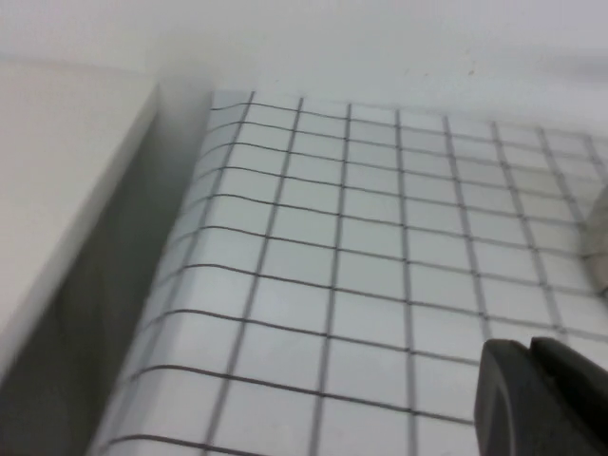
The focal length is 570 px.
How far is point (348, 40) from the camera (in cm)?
55.8
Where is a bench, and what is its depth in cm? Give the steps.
Position in the image: (362, 286)
Edges: (156, 274), (584, 274)
Span in the image = 584 - 156 = 428 px
True span ~ 30.8 cm
Distance from the camera = focal length * true span / span in the image = 570 * 30.8 / 428 = 41.0 cm
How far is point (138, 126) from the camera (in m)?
0.514
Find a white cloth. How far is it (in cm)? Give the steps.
Position in the image: (313, 248)
Edges: (156, 274), (583, 274)
Span in the image = 583 - 156 = 427 px
True span ~ 30.7 cm
Distance from the camera = focal length * true span / span in the image = 570 * 30.7 / 427 = 41.0 cm
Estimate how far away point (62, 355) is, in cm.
62.0
